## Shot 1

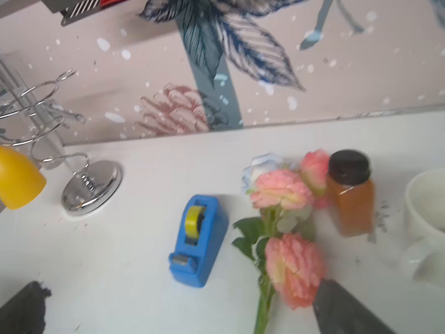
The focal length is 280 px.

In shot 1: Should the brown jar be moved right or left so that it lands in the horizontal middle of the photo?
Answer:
Left.
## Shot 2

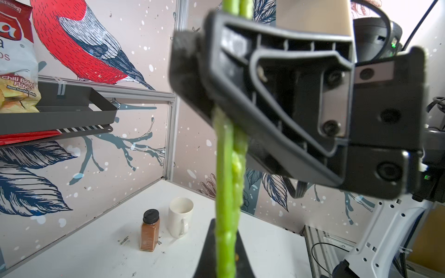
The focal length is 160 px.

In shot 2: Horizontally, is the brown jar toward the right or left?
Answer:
Left.
